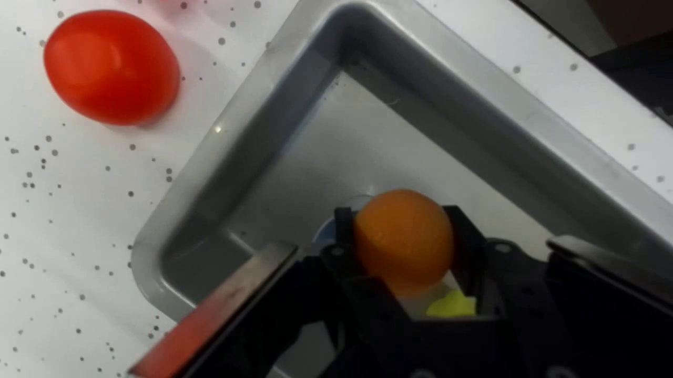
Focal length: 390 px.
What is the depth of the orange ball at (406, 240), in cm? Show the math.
True size ≈ 3.9 cm
Opposite edges: (364, 207), (445, 272)
Size in the image = √((445 - 364)² + (272 - 207)²) = 104 px
Depth = focal length · true size / size in the image = 390 · 3.9 / 104 = 14.6 cm
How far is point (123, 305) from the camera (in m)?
0.232
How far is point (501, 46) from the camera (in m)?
0.166
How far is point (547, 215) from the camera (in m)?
0.227
